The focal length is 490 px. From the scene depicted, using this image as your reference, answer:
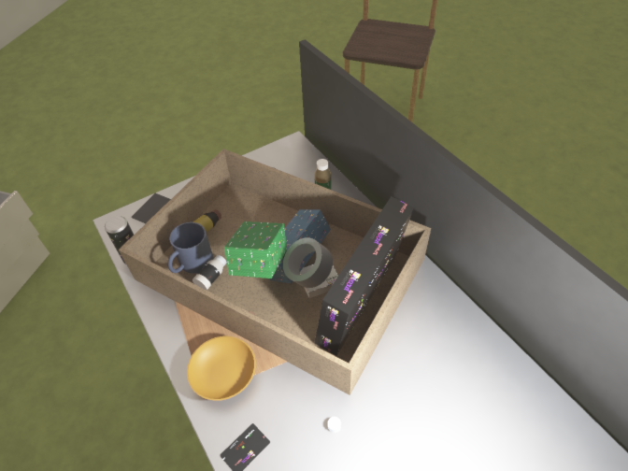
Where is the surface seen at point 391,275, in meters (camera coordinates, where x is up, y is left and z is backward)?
(-0.097, -0.188, -1.203)

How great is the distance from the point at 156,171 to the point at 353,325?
79.13 inches

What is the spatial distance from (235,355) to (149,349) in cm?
113.1

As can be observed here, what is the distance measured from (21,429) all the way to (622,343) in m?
2.001

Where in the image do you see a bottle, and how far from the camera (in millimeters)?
(209, 272), 1178 millimeters

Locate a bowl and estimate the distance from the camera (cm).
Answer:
[221, 368], 106.0 cm

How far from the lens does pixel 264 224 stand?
3.669ft

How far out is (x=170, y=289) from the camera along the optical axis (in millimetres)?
1135

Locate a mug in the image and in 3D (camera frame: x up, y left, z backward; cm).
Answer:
(190, 256), at (-5.0, 29.5, -117.5)

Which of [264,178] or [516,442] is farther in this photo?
[264,178]

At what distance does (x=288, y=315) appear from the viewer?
1.141m

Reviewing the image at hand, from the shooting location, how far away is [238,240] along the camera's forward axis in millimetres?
1062

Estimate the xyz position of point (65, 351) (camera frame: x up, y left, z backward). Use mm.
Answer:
(-486, 1037, -2068)

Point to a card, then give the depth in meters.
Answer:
(245,449), 0.957 meters

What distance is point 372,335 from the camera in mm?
987

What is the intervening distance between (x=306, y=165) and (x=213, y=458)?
33.05 inches

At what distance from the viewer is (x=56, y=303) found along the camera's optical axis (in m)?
2.225

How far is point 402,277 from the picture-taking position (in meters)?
1.057

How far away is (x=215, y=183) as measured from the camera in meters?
1.359

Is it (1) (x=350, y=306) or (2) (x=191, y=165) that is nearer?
(1) (x=350, y=306)

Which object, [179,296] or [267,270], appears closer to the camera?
[267,270]
